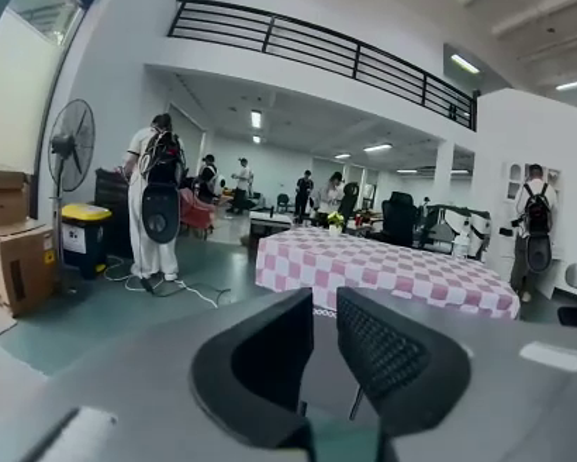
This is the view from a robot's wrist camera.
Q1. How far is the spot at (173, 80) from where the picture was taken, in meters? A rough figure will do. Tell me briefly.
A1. The depth of the spot at (173, 80) is 3.2 m.

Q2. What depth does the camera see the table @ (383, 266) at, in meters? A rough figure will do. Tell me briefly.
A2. The table @ (383, 266) lies at roughly 0.9 m from the camera.

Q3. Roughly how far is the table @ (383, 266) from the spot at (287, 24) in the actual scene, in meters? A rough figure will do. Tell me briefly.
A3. Measured in 3D, the distance from the table @ (383, 266) to the spot at (287, 24) is 3.8 m.

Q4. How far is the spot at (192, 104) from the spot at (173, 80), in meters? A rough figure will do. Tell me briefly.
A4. The straight-line distance between the spot at (192, 104) and the spot at (173, 80) is 1.0 m.

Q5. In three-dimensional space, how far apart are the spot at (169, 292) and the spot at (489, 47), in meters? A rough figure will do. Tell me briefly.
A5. The distance of the spot at (169, 292) from the spot at (489, 47) is about 7.6 m.

